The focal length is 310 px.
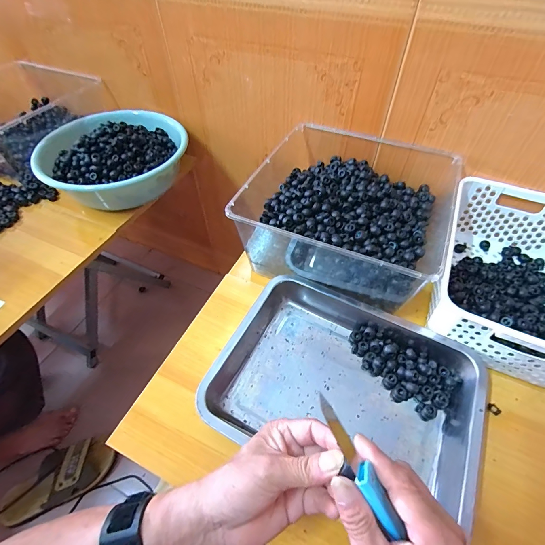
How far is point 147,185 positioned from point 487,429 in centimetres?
68.5

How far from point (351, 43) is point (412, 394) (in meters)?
0.52

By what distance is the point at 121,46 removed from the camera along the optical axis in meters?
0.66

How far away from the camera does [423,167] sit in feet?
1.84

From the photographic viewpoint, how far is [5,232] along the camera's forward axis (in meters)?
0.61

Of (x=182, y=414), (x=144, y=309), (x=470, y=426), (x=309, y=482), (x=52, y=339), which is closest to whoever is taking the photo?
(x=309, y=482)

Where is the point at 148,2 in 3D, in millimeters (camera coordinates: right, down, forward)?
(-228, -498, 570)

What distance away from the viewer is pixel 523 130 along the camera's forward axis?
0.46 meters

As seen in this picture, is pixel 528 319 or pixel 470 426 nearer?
pixel 470 426

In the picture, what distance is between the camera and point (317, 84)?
0.54 metres

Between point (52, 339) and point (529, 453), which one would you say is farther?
point (52, 339)

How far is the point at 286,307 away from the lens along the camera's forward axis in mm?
499

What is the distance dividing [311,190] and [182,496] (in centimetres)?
45.2

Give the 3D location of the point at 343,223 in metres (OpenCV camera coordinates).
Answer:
(0.112, -0.077, 0.489)

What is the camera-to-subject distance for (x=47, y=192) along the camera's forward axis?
66.9 centimetres

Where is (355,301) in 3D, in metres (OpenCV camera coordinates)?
(0.127, 0.044, 0.474)

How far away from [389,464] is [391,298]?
24.7 centimetres

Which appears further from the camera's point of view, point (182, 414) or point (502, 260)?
point (502, 260)

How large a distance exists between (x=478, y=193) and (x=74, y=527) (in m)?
0.69

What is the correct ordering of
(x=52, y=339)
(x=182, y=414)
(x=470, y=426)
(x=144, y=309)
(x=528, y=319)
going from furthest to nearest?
(x=144, y=309) > (x=52, y=339) > (x=528, y=319) > (x=182, y=414) > (x=470, y=426)

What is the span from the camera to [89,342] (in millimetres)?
942

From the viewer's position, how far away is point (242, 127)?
682mm

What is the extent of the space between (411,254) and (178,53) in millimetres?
594
